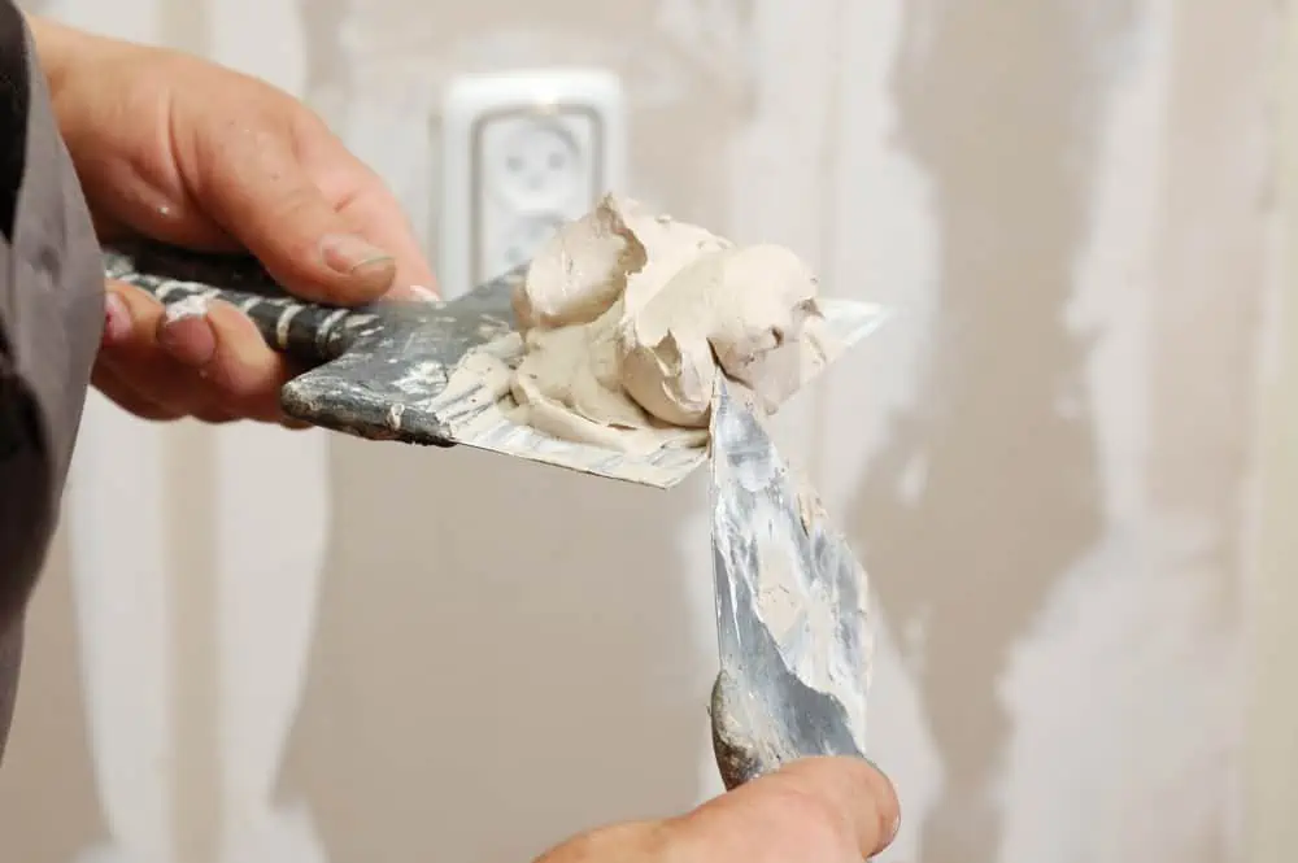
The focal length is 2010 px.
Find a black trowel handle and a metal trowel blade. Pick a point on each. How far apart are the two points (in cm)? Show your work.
Black trowel handle: at (239, 292), depth ≈ 62.4 cm
Metal trowel blade: at (780, 607), depth ≈ 52.5 cm
Difference in the image plane ≈ 18.4 cm
Depth difference = 62.4 - 52.5 = 9.9 cm
Total distance = √(difference in the image plane² + depth difference²) = √(18.4² + 9.9²) = 20.9 cm
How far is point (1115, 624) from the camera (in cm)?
87.3
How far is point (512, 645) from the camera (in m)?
0.783
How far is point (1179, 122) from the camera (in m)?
0.804
